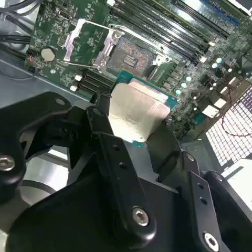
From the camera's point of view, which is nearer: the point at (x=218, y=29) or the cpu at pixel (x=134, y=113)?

the cpu at pixel (x=134, y=113)

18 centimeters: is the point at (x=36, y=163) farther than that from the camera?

yes

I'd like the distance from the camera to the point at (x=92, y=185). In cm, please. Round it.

~7 centimeters

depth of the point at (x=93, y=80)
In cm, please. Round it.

~33 centimeters

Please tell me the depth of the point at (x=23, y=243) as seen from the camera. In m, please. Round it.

~0.05 meters

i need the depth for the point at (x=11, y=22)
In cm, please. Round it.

~30 centimeters

